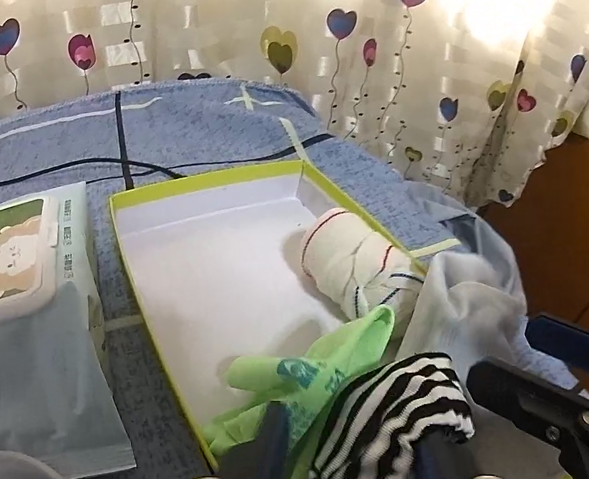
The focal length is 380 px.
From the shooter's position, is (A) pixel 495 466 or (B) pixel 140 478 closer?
(B) pixel 140 478

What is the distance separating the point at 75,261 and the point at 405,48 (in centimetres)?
64.0

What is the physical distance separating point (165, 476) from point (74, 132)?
1.206 feet

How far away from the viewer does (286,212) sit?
29.7 cm

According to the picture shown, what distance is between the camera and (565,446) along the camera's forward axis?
80 millimetres

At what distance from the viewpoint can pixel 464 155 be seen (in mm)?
755

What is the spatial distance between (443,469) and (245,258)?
0.193 meters

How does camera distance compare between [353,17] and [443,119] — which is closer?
[353,17]

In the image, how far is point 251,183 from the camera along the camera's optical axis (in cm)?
28.7

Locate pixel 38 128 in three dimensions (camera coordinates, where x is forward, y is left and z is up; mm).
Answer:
(362, 298, 144)

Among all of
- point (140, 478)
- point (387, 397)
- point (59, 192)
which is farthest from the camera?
point (59, 192)

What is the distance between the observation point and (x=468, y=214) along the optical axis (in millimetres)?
636

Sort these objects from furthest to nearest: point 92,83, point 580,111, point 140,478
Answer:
point 580,111 → point 92,83 → point 140,478

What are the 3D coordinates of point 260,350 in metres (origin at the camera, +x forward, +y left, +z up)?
(0.196, 0.019, -0.058)

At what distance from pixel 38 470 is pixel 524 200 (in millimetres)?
1002

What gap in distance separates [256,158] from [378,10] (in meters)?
0.380

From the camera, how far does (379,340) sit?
0.463 feet

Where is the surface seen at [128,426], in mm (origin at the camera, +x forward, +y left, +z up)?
(150, 79, -81)

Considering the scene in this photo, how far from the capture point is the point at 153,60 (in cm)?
46.5

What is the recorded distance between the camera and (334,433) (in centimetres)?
11.4

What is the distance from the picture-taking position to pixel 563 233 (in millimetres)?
753

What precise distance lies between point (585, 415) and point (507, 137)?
2.656 ft
